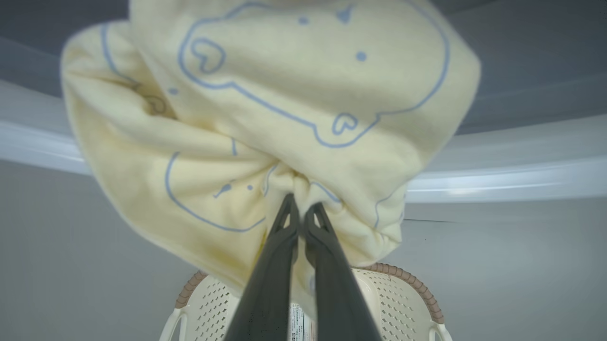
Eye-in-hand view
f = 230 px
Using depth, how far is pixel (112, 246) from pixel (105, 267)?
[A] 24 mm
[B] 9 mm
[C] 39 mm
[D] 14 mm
C
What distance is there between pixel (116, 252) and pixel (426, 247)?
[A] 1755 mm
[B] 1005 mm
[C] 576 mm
C
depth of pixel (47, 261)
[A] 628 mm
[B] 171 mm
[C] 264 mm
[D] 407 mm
D
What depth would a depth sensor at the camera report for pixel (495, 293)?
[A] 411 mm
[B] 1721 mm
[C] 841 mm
A
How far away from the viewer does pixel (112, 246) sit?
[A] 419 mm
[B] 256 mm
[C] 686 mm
A
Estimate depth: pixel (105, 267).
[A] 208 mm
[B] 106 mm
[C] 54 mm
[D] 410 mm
D
